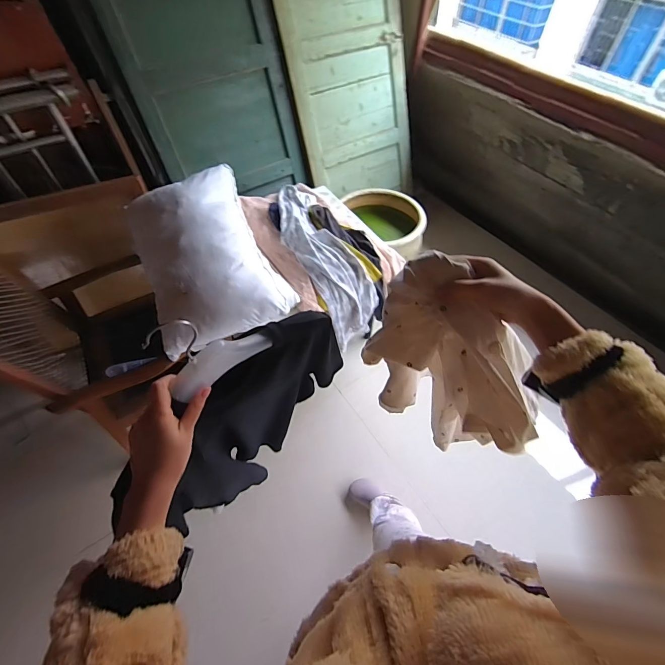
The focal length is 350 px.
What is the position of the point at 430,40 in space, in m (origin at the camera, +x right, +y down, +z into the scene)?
(0.563, -1.677, 2.028)

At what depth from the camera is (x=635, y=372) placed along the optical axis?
359 millimetres

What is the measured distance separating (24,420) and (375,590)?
216.7cm

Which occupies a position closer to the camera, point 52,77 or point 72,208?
point 52,77

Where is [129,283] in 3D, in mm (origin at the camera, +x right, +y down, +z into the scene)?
(-960, -232, 1666)

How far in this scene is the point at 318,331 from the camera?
626 millimetres

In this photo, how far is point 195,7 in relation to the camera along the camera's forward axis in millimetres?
1462

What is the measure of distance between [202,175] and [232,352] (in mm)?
1088

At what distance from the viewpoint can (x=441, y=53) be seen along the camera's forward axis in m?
2.039

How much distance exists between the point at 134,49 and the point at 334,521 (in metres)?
2.137

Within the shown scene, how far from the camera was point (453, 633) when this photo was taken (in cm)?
20.8

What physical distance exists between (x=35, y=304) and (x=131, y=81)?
965 mm

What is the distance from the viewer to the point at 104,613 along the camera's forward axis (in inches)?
12.44

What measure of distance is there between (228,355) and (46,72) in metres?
1.556

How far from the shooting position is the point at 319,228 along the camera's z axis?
4.521 feet

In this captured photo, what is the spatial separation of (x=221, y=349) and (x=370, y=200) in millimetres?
1845

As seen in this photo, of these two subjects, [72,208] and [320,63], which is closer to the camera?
[72,208]

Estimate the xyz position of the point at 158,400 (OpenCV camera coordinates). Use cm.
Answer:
(-19.7, 7.7, 40.0)

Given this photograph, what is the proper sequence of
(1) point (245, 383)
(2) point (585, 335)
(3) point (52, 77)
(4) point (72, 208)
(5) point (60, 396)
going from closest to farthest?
(2) point (585, 335) < (1) point (245, 383) < (5) point (60, 396) < (3) point (52, 77) < (4) point (72, 208)

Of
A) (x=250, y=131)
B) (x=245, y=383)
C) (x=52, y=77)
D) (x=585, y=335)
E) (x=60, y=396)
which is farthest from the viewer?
(x=250, y=131)

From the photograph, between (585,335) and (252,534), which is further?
(252,534)

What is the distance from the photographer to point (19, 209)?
4.550ft

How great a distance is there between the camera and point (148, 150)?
1574mm
